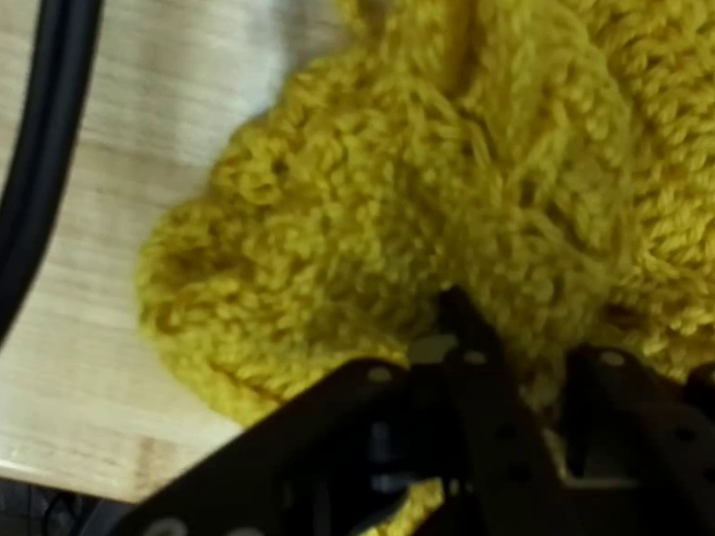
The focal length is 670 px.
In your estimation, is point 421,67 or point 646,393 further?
point 421,67

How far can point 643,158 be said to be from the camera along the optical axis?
0.487 feet

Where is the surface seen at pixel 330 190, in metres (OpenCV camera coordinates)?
(-0.006, -0.017, 0.145)

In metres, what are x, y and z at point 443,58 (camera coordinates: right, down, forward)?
(0.018, -0.043, 0.137)

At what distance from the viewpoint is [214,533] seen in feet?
0.282

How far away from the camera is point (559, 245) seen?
13.5 centimetres

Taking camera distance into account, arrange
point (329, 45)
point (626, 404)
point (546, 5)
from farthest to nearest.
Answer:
point (329, 45) > point (546, 5) > point (626, 404)

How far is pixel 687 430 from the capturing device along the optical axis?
0.097m

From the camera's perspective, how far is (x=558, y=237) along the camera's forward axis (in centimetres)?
13.5

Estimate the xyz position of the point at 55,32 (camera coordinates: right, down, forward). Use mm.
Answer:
(-68, -54, 156)

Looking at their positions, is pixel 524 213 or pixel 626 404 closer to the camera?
pixel 626 404

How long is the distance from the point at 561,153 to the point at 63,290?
13.0 centimetres

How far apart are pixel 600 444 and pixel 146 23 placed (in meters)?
0.133

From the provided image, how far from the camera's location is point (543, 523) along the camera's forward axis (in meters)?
0.077

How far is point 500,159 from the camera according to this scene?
0.138m

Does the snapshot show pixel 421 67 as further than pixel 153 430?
No

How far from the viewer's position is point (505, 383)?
11.6 centimetres

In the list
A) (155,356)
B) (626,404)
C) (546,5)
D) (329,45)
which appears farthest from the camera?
(155,356)

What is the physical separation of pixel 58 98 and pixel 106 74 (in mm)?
12

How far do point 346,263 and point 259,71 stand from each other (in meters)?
0.052

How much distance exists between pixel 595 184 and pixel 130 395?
0.134m

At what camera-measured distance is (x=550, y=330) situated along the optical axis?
5.30 inches

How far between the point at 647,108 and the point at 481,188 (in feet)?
0.142
